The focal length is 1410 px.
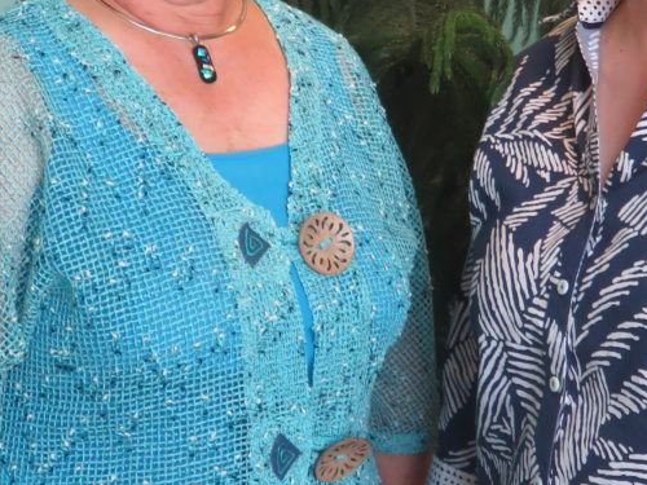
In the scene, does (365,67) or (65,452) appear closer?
(65,452)

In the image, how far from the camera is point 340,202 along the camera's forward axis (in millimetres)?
1334

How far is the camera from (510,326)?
48.9 inches

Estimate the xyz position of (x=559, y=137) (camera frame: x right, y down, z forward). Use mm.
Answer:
(216, -96, 1274)

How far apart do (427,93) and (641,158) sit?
1.97 ft

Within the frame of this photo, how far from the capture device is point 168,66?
4.29 ft

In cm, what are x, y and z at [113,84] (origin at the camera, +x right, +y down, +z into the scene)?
(-18, -14, 123)

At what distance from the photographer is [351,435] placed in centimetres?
135

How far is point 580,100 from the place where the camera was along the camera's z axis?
4.18ft

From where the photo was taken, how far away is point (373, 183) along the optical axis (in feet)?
4.57

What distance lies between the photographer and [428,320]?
1.49 meters

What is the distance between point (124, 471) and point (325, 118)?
1.27 feet

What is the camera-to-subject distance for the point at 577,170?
4.06 feet

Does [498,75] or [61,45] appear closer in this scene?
[61,45]

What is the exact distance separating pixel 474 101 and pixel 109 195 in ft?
2.00

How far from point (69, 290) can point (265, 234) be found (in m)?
0.18

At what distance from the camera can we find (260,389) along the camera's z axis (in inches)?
48.9

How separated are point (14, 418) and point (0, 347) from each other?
9 centimetres

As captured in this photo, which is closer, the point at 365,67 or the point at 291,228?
the point at 291,228

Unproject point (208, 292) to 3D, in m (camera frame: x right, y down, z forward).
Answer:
(-0.10, 0.04, 1.21)

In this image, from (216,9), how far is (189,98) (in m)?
0.12
